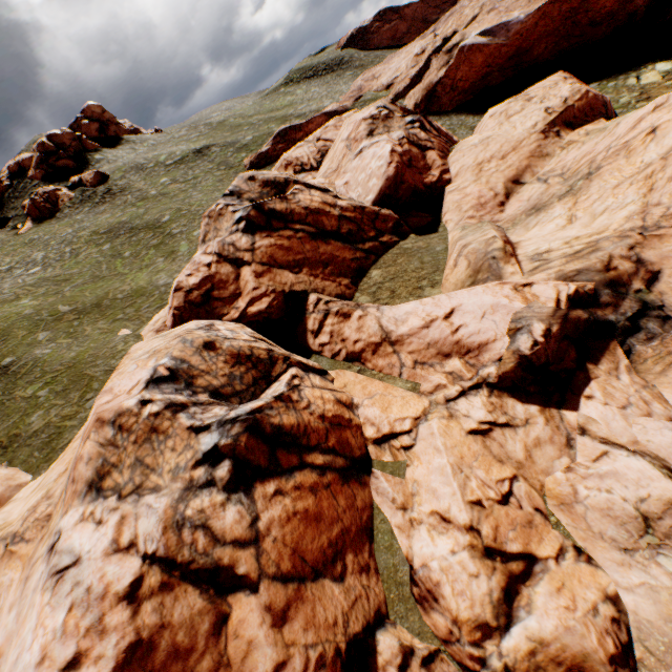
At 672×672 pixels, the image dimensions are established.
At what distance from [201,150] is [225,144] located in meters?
3.90

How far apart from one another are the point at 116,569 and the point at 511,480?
39.0 ft

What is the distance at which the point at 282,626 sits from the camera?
8359mm

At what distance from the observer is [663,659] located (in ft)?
26.7

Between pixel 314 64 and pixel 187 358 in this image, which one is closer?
pixel 187 358

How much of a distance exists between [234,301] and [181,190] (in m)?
33.8

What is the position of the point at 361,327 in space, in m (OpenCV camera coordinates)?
(1.38, -0.48, 17.98)

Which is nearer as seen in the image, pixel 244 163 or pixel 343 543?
pixel 343 543

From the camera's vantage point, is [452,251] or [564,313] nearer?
[564,313]

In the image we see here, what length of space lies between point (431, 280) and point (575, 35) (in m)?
40.5

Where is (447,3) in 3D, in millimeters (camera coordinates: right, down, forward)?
(23442, -69667, 70438)

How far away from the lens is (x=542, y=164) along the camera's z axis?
925 inches

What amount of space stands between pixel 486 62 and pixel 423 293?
112 ft

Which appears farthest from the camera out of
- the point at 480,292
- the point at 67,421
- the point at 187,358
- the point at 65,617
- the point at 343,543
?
the point at 67,421

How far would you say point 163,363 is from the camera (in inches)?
494

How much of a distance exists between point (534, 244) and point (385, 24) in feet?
261

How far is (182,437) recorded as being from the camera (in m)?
10.5

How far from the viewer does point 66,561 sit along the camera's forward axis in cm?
847

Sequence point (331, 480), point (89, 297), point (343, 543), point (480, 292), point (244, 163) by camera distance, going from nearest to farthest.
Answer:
point (343, 543) → point (331, 480) → point (480, 292) → point (89, 297) → point (244, 163)

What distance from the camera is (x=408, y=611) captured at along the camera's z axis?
33.9 ft

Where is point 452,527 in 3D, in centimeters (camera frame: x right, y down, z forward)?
(362, 598, 1048)

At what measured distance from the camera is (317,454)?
1212 centimetres

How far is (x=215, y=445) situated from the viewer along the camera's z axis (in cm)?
1034
